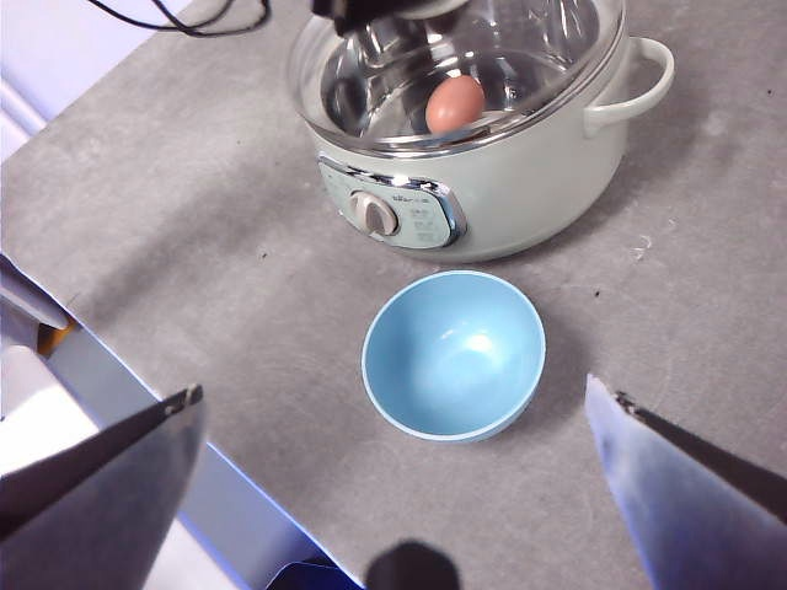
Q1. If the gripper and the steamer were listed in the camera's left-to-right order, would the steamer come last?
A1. yes

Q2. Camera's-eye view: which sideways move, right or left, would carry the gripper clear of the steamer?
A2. left

